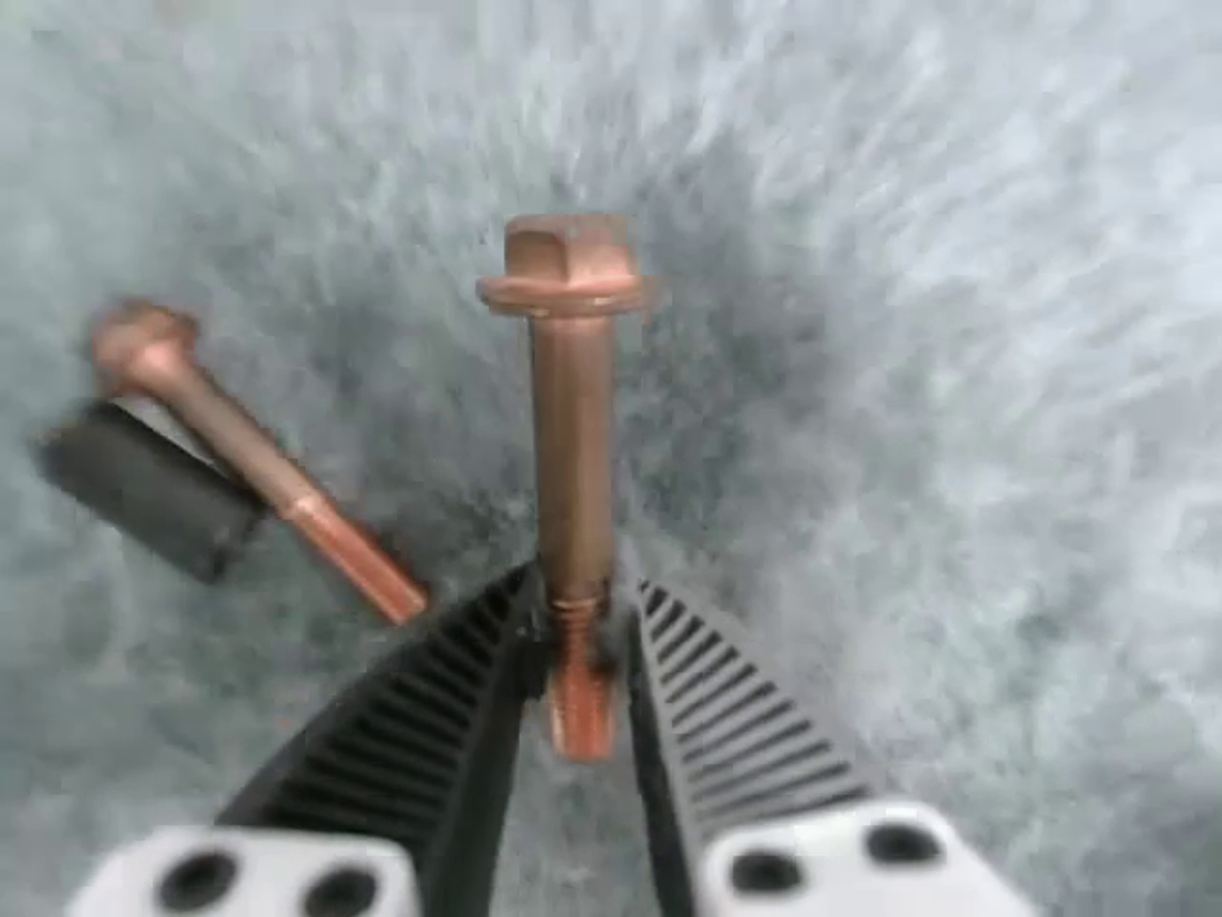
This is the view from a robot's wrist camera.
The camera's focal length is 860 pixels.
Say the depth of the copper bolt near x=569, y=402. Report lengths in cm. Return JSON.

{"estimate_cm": 10.6}

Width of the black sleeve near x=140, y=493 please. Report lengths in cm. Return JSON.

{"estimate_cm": 1.9}

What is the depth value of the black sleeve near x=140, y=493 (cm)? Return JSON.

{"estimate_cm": 16.1}

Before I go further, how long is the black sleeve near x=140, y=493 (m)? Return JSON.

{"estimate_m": 0.040}

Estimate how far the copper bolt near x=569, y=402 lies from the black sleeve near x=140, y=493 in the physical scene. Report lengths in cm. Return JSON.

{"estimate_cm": 10.1}

